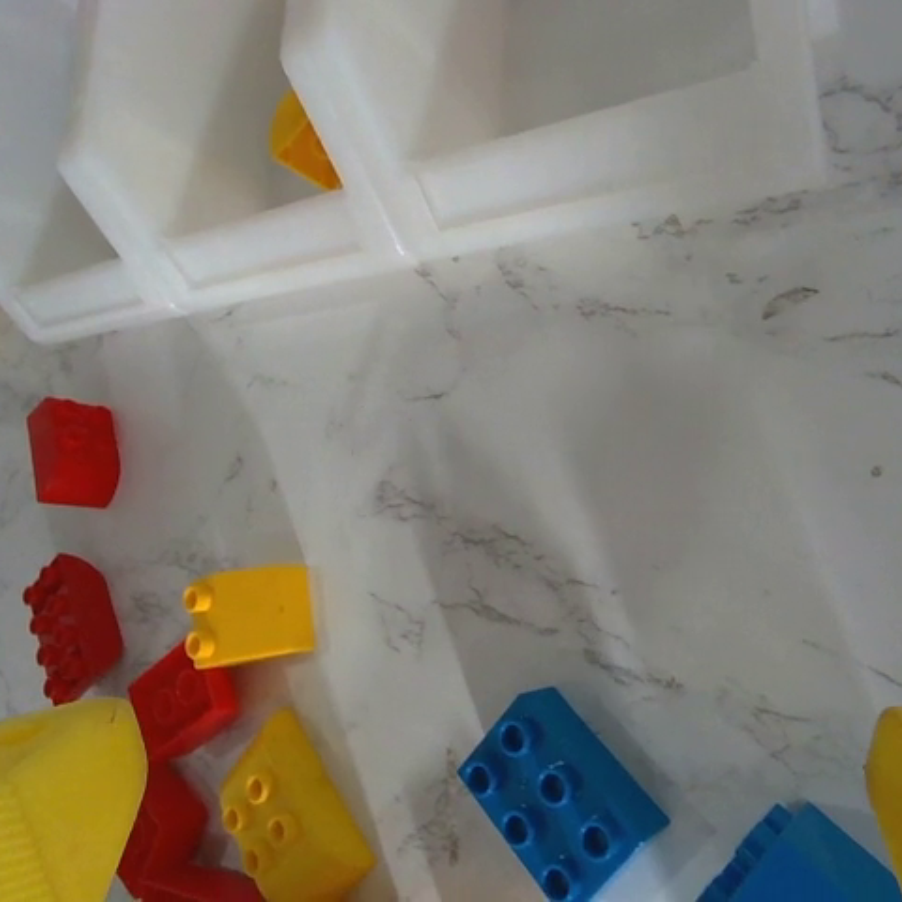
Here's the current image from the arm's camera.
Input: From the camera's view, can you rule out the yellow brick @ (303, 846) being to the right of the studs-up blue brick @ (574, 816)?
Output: yes
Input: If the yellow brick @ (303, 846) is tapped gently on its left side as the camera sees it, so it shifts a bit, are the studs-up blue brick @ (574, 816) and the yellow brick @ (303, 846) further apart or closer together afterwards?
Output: closer together
